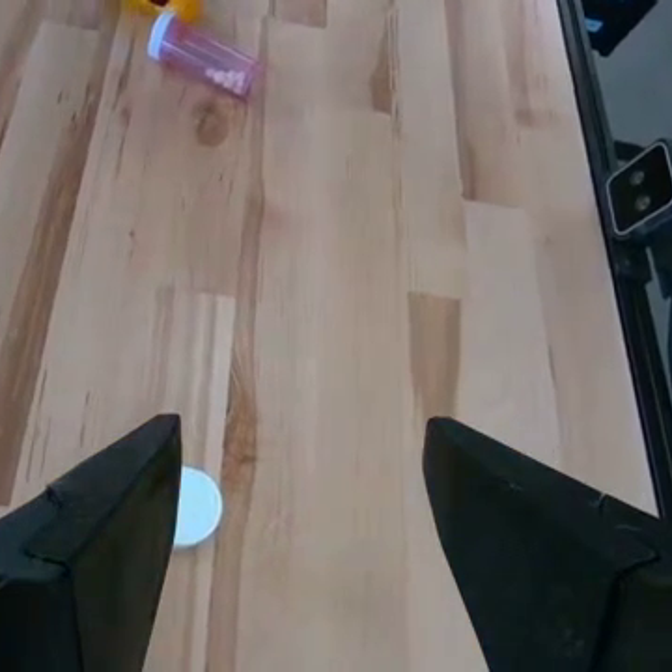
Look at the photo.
Question: How big is the sideways gap from the hand to the pink bottle at 202,58, and which way? In mm, please.
Answer: left by 46 mm

Question: Along the tool's pointing axis, how far past the tip is the pink bottle at 202,58? In mm, please.
Answer: roughly 303 mm

